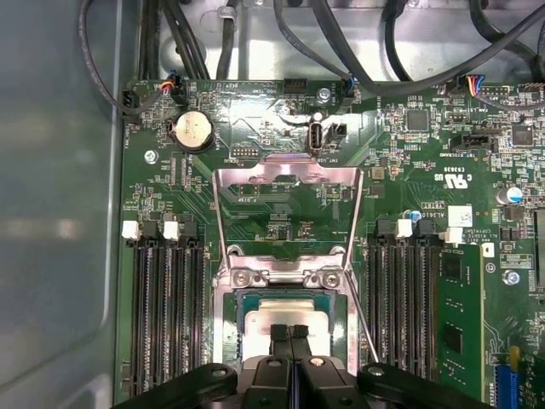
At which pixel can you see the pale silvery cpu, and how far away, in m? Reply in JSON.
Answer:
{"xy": [285, 308], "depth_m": 0.171}

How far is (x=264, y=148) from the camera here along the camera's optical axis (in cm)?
18.5

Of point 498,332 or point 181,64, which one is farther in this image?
point 181,64

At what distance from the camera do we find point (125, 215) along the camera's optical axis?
18.3 centimetres

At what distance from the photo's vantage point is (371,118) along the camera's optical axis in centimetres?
18.6

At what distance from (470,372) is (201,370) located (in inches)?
4.77

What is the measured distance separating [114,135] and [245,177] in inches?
2.93

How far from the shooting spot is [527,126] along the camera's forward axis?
184 mm

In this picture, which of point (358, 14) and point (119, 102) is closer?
point (119, 102)

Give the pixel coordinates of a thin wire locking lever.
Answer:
(365, 327)

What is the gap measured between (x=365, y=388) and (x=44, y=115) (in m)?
0.145

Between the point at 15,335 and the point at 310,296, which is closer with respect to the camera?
the point at 15,335

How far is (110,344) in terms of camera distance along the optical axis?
0.176 metres

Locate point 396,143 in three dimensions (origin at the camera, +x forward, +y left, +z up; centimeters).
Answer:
(18.5, -6.9, 3.5)

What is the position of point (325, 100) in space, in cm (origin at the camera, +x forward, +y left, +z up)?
(18.6, -3.0, 5.9)

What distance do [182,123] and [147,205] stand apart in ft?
0.159

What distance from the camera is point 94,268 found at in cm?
16.3

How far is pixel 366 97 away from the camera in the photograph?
187 mm

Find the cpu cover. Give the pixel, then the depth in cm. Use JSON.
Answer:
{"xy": [285, 173], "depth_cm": 17.3}

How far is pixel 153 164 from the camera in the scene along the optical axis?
185 mm
